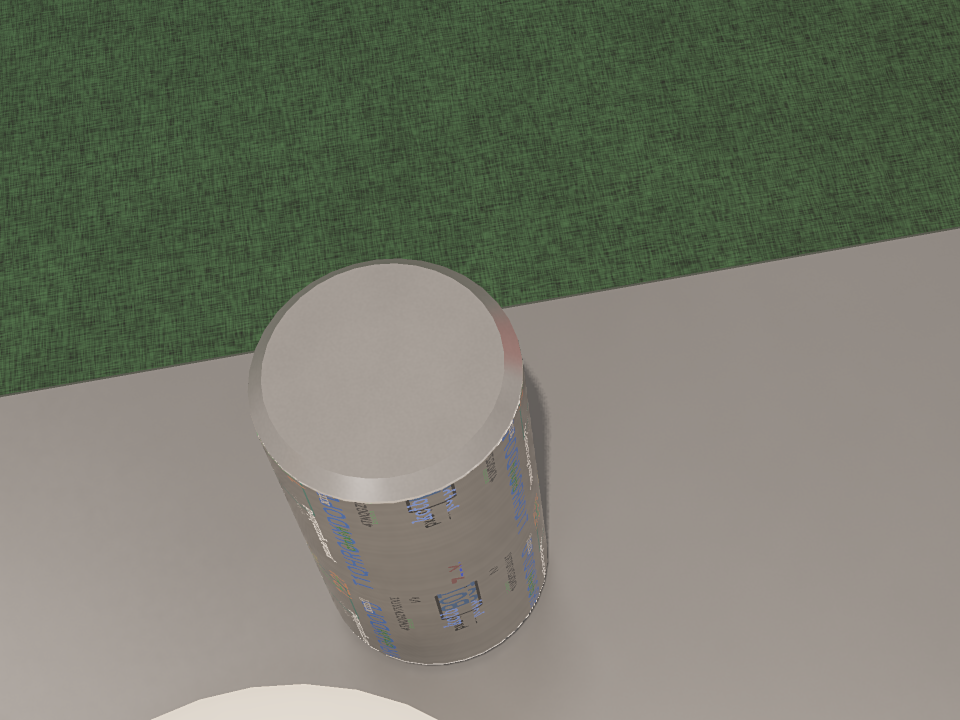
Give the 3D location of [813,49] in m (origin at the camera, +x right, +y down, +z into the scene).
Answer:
(0.284, -0.265, 1.409)

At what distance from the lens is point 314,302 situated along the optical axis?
40.1 cm

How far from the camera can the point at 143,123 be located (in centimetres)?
143.3

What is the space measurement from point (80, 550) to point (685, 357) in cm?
19.8

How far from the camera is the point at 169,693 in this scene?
1.588 ft

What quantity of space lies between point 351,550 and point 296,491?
0.025 metres

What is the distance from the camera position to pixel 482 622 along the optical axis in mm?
458

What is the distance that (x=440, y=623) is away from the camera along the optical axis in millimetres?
448

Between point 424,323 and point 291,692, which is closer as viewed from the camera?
point 424,323

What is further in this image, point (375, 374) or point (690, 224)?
point (690, 224)

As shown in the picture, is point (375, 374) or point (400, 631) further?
point (400, 631)

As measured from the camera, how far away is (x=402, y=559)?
1.338 ft

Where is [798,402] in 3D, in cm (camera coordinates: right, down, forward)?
(9.9, 1.3, 51.2)

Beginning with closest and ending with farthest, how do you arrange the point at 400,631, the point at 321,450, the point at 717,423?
1. the point at 321,450
2. the point at 400,631
3. the point at 717,423

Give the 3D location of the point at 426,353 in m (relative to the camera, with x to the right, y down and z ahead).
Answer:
(-0.013, -0.002, 0.391)

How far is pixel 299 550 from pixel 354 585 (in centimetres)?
7.3

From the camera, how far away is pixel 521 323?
0.535 metres

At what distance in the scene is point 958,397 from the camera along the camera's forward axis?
0.508m

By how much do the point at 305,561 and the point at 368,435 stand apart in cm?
12.9

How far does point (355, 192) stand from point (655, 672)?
945 mm

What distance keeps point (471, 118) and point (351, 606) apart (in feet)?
3.246

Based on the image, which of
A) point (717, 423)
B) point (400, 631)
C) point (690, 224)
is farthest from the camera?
point (690, 224)

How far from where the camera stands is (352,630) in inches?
19.00
